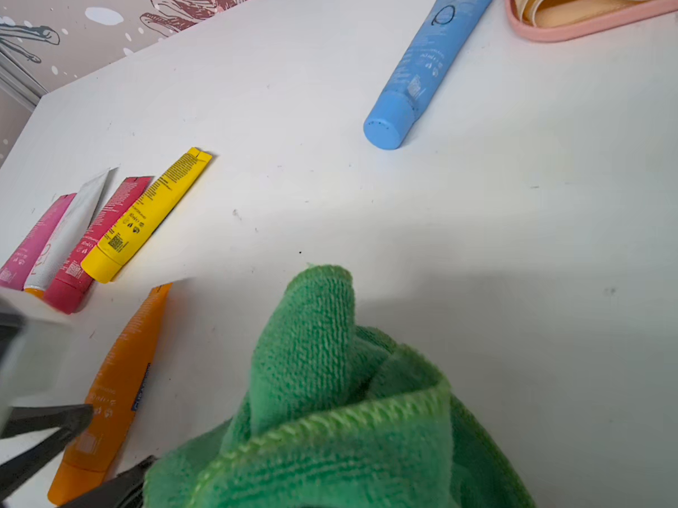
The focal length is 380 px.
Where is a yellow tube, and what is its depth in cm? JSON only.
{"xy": [104, 261], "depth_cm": 31.1}
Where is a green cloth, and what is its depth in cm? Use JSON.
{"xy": [355, 487], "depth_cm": 5.8}
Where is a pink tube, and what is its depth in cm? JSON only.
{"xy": [26, 251], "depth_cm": 41.6}
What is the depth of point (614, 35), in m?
0.19
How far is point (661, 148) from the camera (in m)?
0.17
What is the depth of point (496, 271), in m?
0.18
